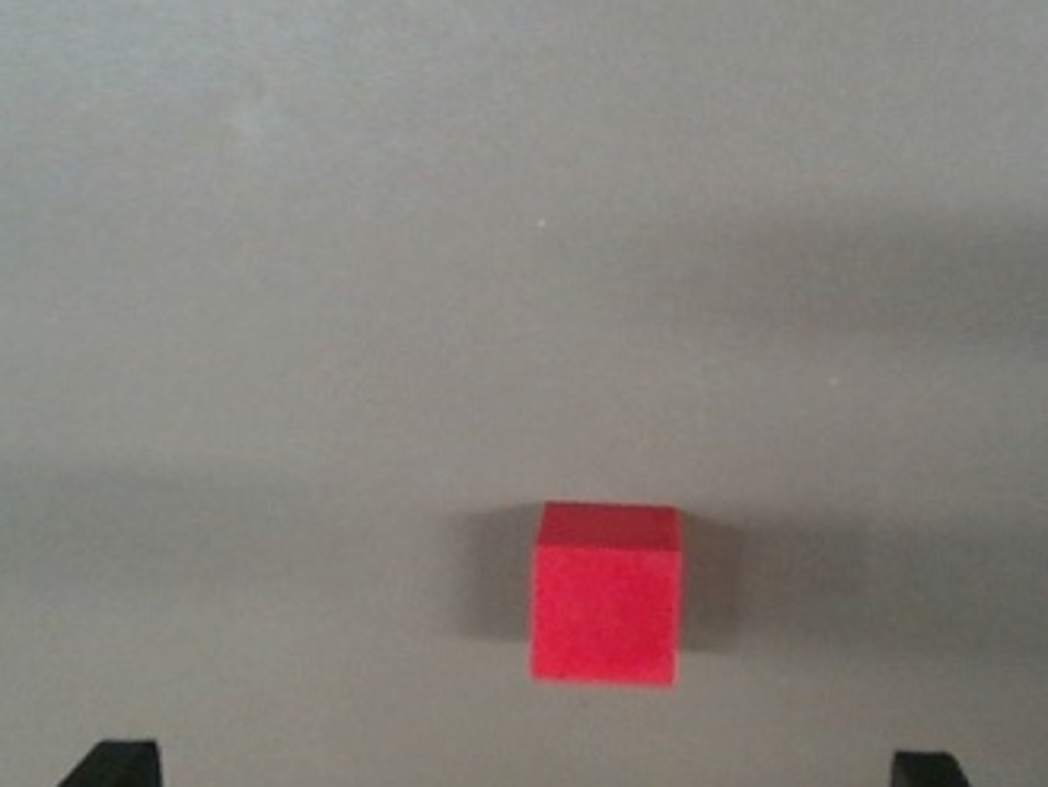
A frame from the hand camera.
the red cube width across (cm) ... 3.3
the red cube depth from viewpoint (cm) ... 27.9
